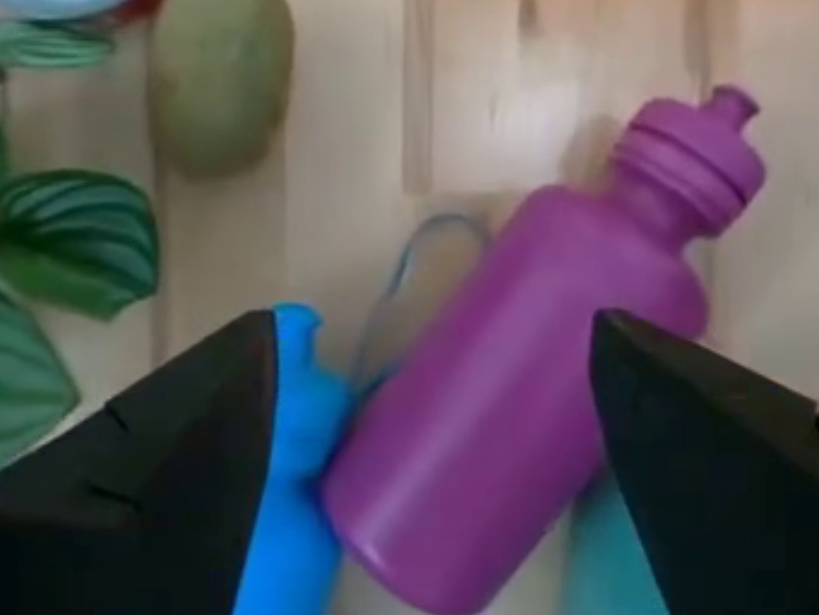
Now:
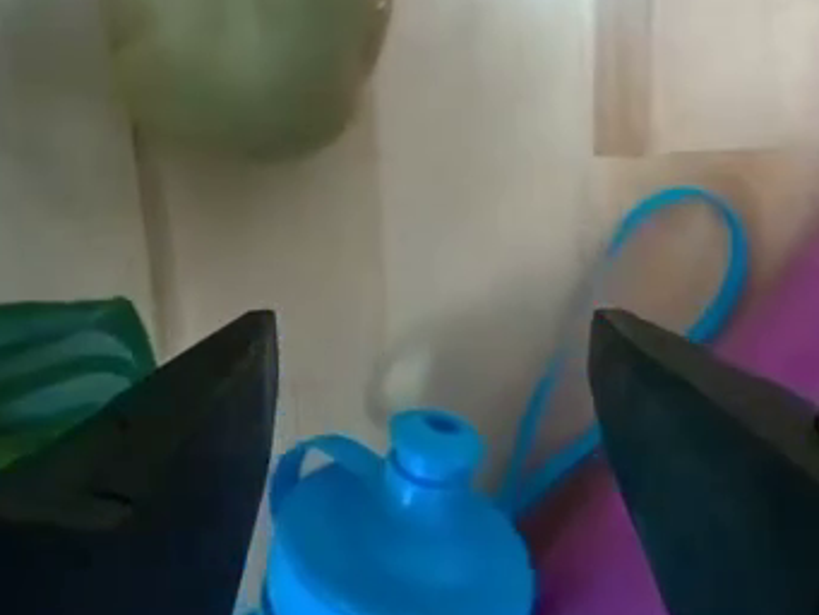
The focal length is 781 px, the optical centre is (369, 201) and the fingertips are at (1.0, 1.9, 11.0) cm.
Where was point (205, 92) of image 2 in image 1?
[195, 130]
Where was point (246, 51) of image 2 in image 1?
[214, 113]
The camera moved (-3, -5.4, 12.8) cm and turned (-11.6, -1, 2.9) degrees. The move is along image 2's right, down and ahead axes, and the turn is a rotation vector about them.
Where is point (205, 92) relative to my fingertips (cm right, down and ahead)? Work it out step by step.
Same point in image 1: (195, 130)
Lens distortion: small
Without the rotation = (195, 130) rotated by (11.6, 1, -2.9) degrees = (195, -25)
Disparity in y = -25 - 92 = -117 px
Pixels from centre = -25 - 201 = -226 px
Depth = (focal length · move down - pixels from centre · move ahead) / disparity = (781 · (-5.4) - (-226) · 12.8) / (-117) = (-4217.4 - (-2892.8)) / (-117) = -1324.6 / (-117) = 11.3 cm
Right of the camera = (x - centre x) · depth / focal length = (205 - 369) · 11.3 / 781 = -2.4 cm
Down from the camera = (y - centre y) · depth / focal length = (92 - 201) · 11.3 / 781 = -1.6 cm
Offset = (right, down, depth) - fingertips = (-2.4, -1.6, 11.3) - (1.0, 1.9, 11.0) = (-3.4, -3.5, 0.3) cm
Between the fingers? no
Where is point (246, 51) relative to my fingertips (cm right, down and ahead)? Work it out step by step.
Same point in image 1: (214, 113)
Lens distortion: small
Without the rotation = (214, 113) rotated by (11.6, 1, -2.9) degrees = (213, -44)
Disparity in y = -44 - 51 = -95 px
Pixels from centre = -44 - 201 = -245 px
Depth = (focal length · move down - pixels from centre · move ahead) / disparity = (781 · (-5.4) - (-245) · 12.8) / (-95) = (-4217.4 - (-3136)) / (-95) = -1081.4 / (-95) = 11.4 cm
Right of the camera = (x - centre x) · depth / focal length = (246 - 369) · 11.4 / 781 = -1.8 cm
Down from the camera = (y - centre y) · depth / focal length = (51 - 201) · 11.4 / 781 = -2.2 cm
Offset = (right, down, depth) - fingertips = (-1.8, -2.2, 11.4) - (1.0, 1.9, 11.0) = (-2.8, -4.1, 0.4) cm
Between the fingers? no
